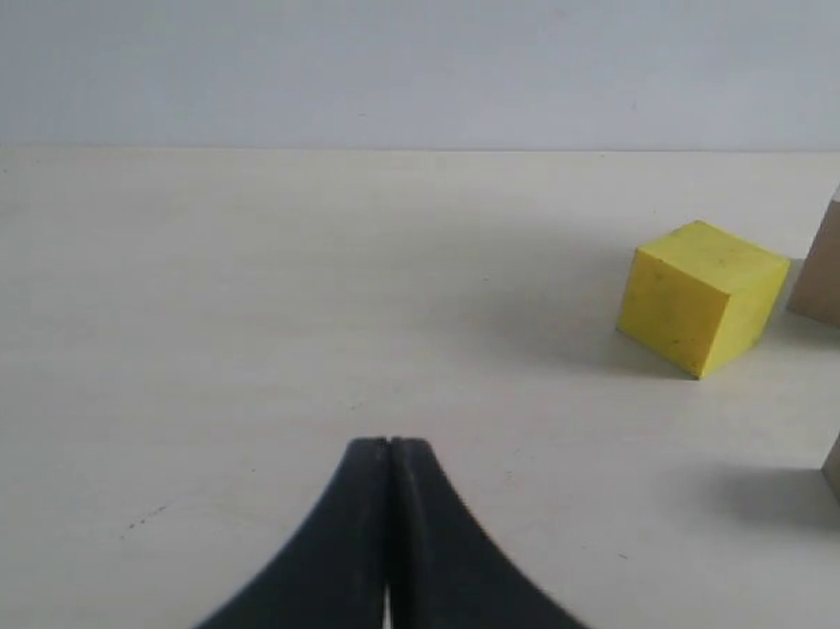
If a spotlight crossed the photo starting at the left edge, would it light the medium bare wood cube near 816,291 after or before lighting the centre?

after

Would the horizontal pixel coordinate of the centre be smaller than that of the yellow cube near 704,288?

yes

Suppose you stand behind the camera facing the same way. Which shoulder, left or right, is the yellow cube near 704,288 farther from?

left

